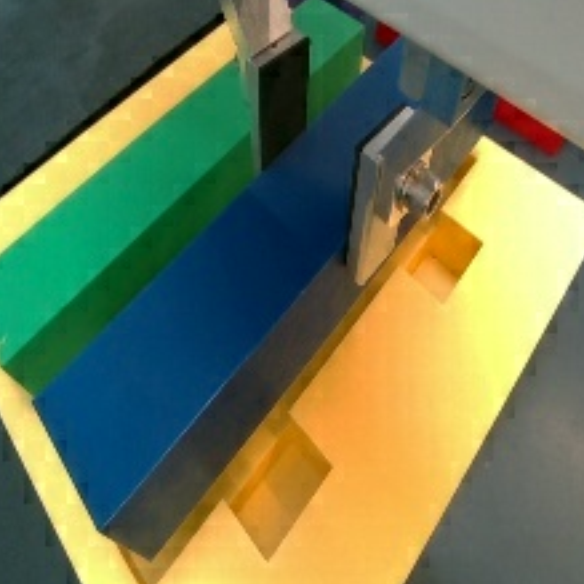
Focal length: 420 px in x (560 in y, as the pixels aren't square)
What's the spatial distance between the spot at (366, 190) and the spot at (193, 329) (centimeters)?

6 centimeters

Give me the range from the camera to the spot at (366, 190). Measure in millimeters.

109 millimeters

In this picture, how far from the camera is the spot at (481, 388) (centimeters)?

16 centimeters

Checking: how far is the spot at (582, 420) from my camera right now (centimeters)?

20 centimeters

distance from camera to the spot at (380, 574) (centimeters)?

13 centimeters

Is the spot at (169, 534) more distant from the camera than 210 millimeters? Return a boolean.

False

